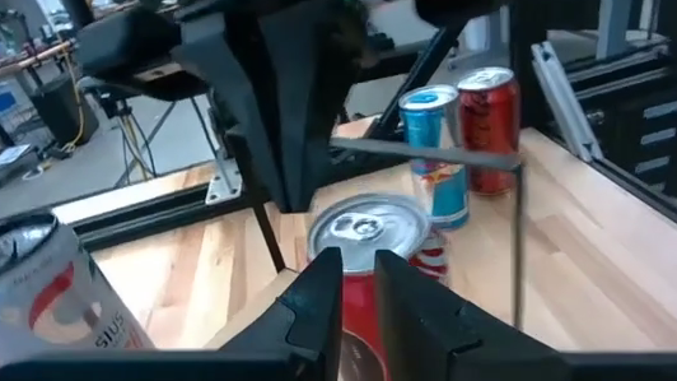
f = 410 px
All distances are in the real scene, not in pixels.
Point 107,108 from point 70,199, distance? Use a full sentence.
Answer: Between point 107,108 and point 70,199, the distance is 89 inches.
I want to know how far point 559,269 is from the camera. Use a full sentence.
Answer: Point 559,269 lies at roughly 14 inches from the camera.
Estimate depth: point 107,108. Use a full sentence.
Answer: Point 107,108 appears at a camera distance of 38 inches.
At what distance from the camera does point 169,240 appear? Use a full sentence.
Answer: From the viewpoint of this photo, point 169,240 is 21 inches away.
Please verify whether the lens is less than 300 inches from point 70,199. Return a boolean.
Answer: True
what depth is point 5,240 at
Use a full sentence.
Answer: The picture puts point 5,240 at a depth of 7 inches.
Please compute the straight-line distance between point 36,74 and point 169,240. Use a full sentence.
Answer: A straight line from point 36,74 to point 169,240 would be 176 inches long.
